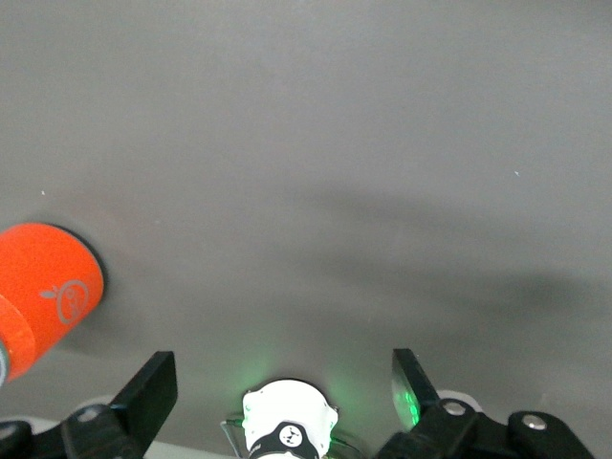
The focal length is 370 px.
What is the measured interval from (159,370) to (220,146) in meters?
0.452

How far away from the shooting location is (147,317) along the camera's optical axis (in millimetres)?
677

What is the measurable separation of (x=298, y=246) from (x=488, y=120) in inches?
12.96

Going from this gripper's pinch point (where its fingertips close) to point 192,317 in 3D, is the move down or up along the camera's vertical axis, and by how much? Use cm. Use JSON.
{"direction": "down", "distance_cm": 9.1}

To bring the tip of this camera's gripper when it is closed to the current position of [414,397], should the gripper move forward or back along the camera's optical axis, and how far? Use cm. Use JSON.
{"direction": "back", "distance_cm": 4.7}

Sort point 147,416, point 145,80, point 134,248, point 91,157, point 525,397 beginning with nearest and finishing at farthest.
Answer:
point 147,416 < point 145,80 < point 91,157 < point 134,248 < point 525,397

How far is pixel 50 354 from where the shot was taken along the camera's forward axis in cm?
72.9

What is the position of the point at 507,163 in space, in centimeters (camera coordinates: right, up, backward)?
(28.4, 10.0, -52.7)

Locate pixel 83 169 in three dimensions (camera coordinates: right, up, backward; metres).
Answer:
(-0.351, 0.099, -0.572)

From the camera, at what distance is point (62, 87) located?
525mm

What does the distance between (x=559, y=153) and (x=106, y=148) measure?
660mm

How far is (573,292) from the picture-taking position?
599 millimetres

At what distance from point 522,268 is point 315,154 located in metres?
0.377

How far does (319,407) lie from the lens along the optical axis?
694mm

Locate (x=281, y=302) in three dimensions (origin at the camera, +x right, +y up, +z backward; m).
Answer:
(-0.048, -0.120, -0.644)

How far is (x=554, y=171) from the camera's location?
52.6 cm

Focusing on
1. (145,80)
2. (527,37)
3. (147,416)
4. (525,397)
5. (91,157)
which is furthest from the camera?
(525,397)

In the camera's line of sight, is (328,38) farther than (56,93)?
No

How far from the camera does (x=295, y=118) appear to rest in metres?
0.521

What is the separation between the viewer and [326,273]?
61.5 cm

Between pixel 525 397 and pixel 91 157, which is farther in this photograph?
pixel 525 397

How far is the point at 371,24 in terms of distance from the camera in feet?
1.542

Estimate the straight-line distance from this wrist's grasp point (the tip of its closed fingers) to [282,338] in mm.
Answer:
528

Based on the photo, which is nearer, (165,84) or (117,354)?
(165,84)

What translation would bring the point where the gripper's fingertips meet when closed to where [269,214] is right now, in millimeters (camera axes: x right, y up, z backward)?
(-52, 92, -416)

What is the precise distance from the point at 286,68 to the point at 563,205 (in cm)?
44.9

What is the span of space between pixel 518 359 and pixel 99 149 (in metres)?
0.783
